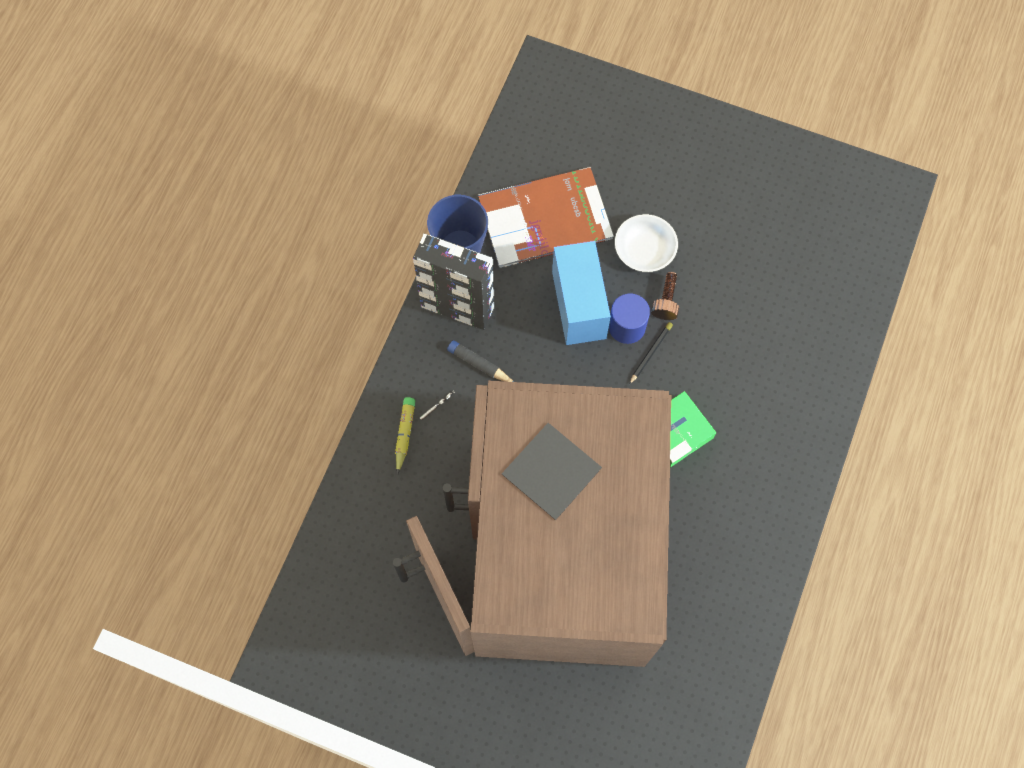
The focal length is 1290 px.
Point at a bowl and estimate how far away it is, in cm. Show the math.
Location: (646, 243)
Edges: (615, 243), (677, 243)
Span in pixels = 677 - 615 = 62 px
Physical span ≈ 9.1 cm
Depth = focal length × physical span / span in pixels = 1290 × 9.1 / 62 = 189.3 cm
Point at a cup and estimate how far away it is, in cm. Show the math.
Location: (459, 221)
Edges: (430, 210), (486, 228)
Span in pixels = √((486 - 430)² + (228 - 210)²) = 59 px
Physical span ≈ 8.7 cm
Depth = focal length × physical span / span in pixels = 1290 × 8.7 / 59 = 190.2 cm
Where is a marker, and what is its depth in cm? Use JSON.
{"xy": [477, 361], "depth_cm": 182.9}
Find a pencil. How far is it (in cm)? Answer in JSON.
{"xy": [651, 351], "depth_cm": 184.4}
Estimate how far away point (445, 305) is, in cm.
182.9
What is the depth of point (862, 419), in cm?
264.4
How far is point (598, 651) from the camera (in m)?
1.59
